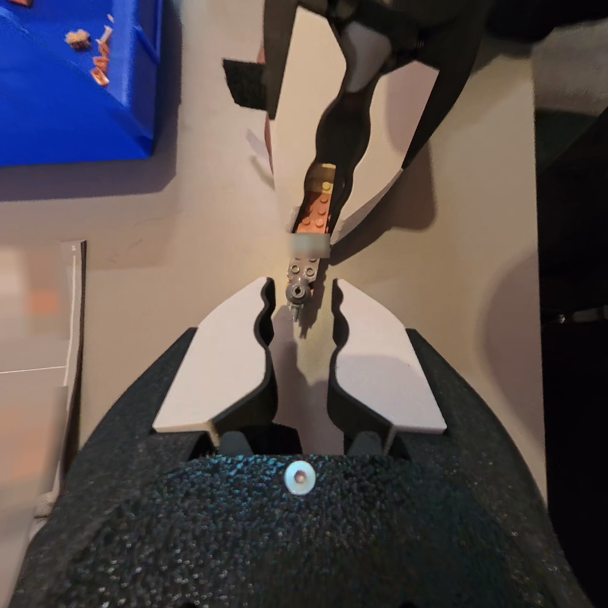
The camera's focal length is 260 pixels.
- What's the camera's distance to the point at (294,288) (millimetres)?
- Estimated at 134 millimetres.
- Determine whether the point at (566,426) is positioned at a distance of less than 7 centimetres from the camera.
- no
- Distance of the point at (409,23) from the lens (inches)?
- 4.3 inches, roughly.
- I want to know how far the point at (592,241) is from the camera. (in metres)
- 0.169 metres or so.
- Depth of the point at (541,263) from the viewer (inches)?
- Estimated at 7.6 inches.
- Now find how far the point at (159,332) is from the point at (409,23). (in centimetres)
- Around 21.9 centimetres, point to point.
